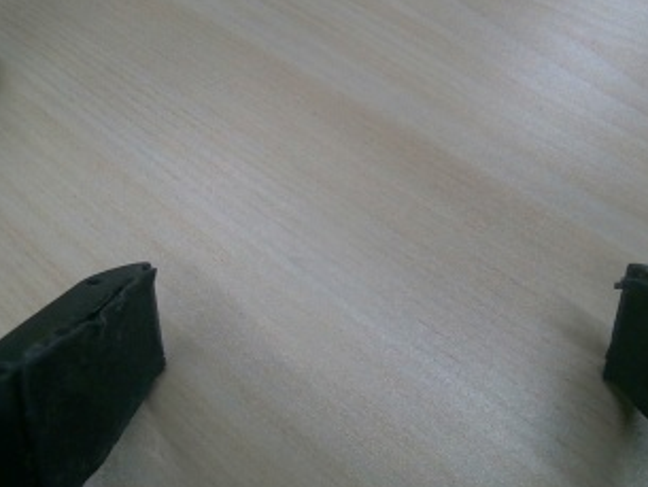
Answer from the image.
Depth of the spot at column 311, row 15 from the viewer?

146 mm.

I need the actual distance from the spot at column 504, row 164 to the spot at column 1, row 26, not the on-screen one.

157 mm.

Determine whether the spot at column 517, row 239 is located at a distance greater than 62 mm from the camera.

Yes.

